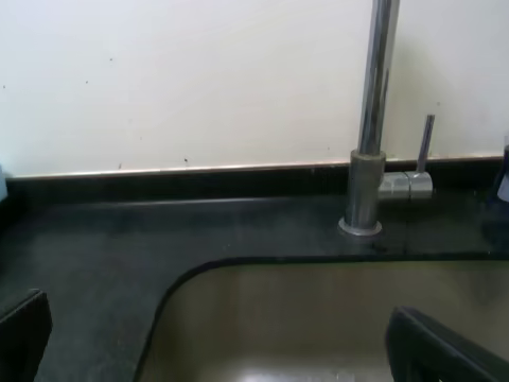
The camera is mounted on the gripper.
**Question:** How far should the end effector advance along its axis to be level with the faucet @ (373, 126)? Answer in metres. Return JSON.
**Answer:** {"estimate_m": 0.300}

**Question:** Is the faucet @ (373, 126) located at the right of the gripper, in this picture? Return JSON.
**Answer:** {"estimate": true}

